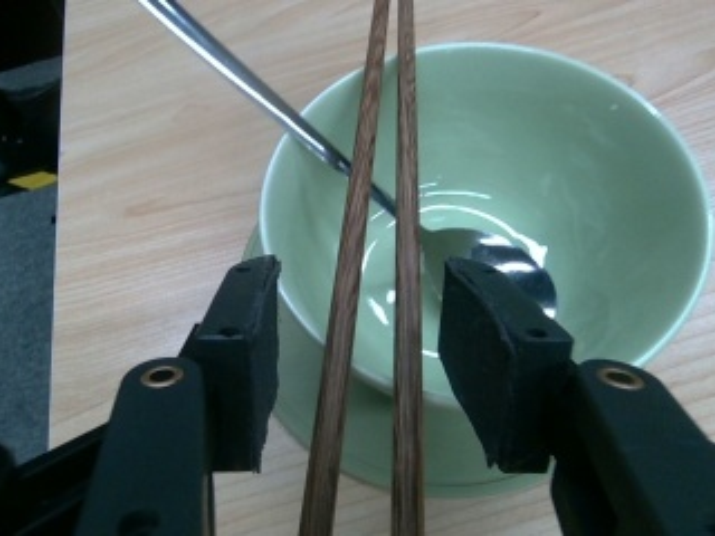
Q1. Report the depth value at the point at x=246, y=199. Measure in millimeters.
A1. approx. 230 millimeters

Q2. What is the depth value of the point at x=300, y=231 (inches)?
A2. approx. 6.4 inches

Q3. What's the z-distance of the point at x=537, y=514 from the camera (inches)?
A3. approx. 6.4 inches

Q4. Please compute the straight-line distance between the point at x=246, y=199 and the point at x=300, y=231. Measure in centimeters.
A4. approx. 7.8 centimeters

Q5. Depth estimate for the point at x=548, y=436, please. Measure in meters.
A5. approx. 0.079 meters

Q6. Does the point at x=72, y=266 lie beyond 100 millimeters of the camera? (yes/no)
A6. yes

